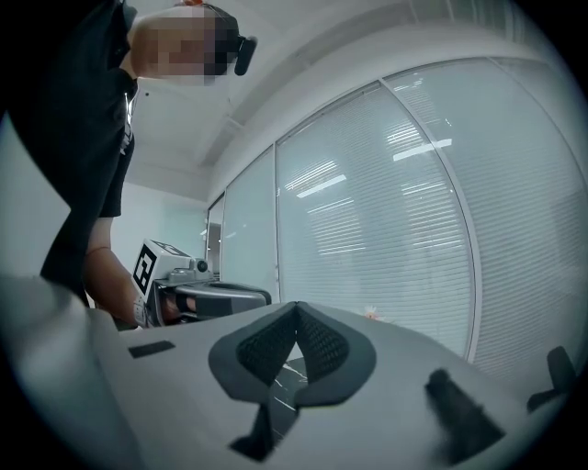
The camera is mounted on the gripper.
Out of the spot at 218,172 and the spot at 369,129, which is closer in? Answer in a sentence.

I'd say the spot at 369,129.

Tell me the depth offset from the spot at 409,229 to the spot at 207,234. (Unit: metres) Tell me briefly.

1.90 meters, approximately.

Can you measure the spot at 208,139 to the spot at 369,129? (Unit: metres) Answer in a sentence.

The distance is about 2.83 meters.

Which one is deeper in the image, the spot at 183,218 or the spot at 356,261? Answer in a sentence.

The spot at 183,218 is the more distant one.

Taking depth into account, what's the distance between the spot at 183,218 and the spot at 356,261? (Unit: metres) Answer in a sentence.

They're about 2.95 meters apart.

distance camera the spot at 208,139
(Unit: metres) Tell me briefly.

Approximately 2.12 meters.

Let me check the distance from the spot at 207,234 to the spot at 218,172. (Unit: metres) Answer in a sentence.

That's roughly 1.25 meters.

